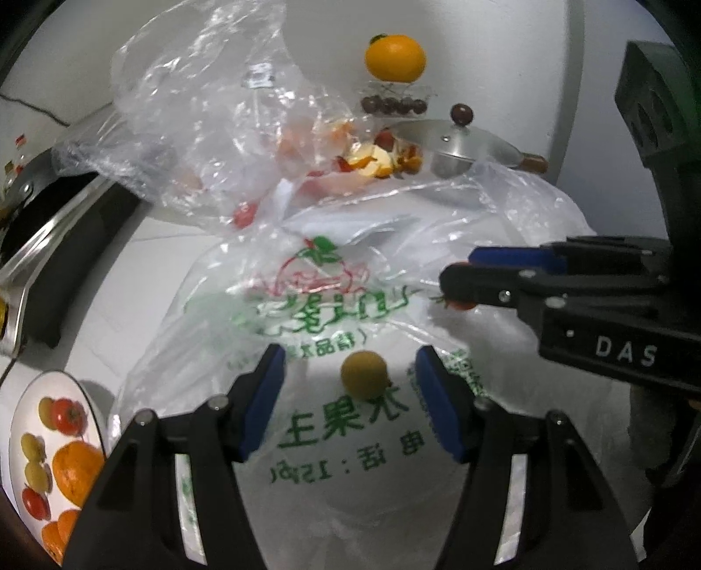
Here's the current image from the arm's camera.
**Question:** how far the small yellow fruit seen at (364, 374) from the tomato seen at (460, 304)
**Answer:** 6.0 centimetres.

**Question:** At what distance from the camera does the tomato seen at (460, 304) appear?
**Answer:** 12.9 centimetres.

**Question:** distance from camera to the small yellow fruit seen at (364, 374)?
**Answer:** 12.7 centimetres.

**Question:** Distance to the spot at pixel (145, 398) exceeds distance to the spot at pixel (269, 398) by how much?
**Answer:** 2.6 centimetres.

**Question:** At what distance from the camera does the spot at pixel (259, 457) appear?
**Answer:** 11.3 centimetres.

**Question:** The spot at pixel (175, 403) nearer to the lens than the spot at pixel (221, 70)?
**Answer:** Yes.

